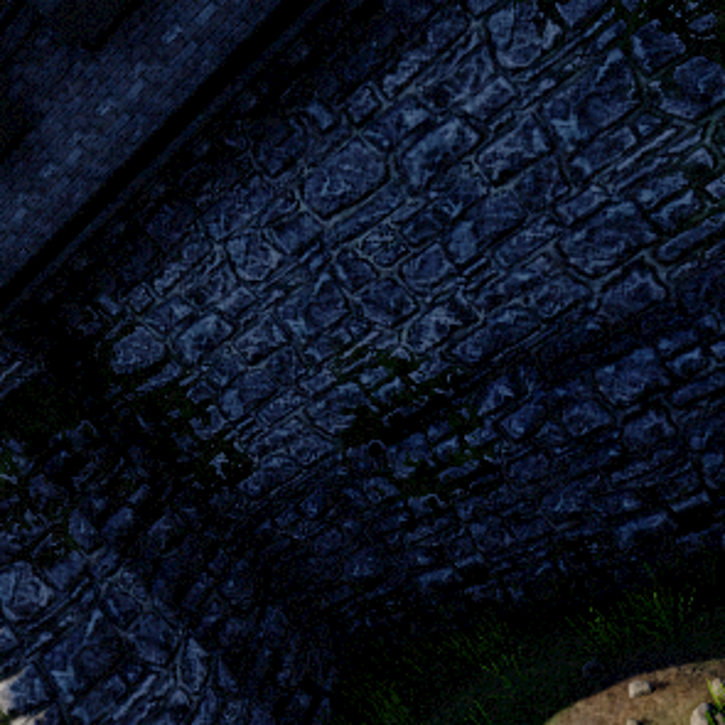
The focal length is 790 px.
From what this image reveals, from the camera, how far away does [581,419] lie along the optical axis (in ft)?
38.3

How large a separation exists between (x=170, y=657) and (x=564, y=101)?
949cm

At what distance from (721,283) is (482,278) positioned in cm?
321

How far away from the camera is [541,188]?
35.8 feet

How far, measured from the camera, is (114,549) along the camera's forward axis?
1234 centimetres

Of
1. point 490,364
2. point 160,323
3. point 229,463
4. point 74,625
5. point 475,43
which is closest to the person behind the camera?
point 475,43

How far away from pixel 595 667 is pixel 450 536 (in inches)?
152

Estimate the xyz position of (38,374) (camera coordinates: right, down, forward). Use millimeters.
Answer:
(-6125, 231, 14532)

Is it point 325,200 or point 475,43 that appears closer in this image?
point 475,43

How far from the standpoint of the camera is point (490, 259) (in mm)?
11525

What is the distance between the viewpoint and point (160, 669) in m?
11.2

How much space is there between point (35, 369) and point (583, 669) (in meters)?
10.2

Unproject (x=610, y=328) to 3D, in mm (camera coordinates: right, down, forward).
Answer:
(3591, -500, 11639)

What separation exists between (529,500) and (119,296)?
7518mm

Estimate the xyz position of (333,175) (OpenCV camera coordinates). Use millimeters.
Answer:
(-447, -2709, 11419)

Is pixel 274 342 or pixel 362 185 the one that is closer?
pixel 362 185

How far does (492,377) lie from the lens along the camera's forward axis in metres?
12.4

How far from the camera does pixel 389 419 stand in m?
13.2

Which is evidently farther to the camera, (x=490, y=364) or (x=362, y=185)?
(x=490, y=364)

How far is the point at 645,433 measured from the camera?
11412 millimetres

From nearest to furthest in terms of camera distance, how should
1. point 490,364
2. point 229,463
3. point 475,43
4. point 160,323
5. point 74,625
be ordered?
point 475,43
point 74,625
point 490,364
point 160,323
point 229,463

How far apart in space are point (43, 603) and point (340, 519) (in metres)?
5.24

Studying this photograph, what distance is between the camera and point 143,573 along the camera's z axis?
12.7 metres
